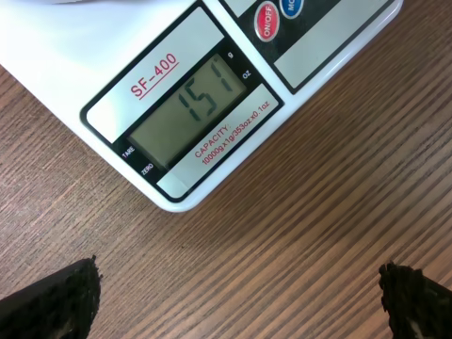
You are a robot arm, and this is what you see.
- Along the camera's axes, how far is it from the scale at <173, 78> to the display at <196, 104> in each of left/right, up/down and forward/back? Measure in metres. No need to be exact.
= 0.01 right / 0.01 down / 0.00 forward
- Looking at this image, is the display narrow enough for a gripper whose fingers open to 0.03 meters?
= yes
